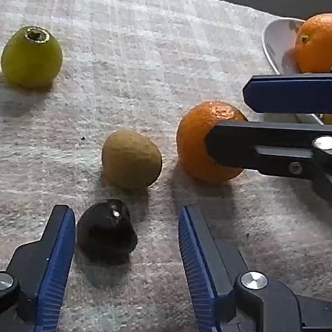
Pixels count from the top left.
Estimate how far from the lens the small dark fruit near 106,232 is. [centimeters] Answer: 12.9 cm
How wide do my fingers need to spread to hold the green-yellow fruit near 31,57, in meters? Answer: 0.033 m
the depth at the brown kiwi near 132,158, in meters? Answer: 0.150 m
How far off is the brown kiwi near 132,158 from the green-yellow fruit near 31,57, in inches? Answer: 3.0 in
